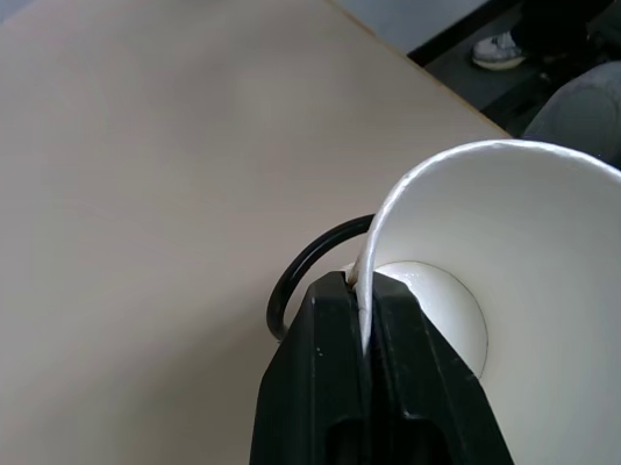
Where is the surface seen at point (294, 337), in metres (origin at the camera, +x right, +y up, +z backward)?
(-0.002, -0.016, -0.067)

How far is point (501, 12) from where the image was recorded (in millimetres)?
1148

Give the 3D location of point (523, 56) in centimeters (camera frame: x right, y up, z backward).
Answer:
(50.7, 41.9, -110.9)

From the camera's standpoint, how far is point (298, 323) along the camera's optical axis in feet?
0.229

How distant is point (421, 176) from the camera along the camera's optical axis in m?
0.081

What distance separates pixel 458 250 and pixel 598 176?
0.171ft

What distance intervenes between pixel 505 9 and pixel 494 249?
1.238 meters

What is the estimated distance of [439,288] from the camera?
0.142 metres

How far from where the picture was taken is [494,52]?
1118mm

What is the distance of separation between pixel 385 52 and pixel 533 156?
0.295 metres

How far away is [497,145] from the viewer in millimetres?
80

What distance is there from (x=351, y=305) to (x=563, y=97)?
423mm

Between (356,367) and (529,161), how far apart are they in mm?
51

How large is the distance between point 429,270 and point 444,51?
1156 mm

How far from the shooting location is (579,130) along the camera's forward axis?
0.399 meters

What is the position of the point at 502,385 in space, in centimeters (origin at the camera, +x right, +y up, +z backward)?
(5.6, -4.5, -13.3)

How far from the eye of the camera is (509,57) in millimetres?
1112

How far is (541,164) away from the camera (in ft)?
0.277
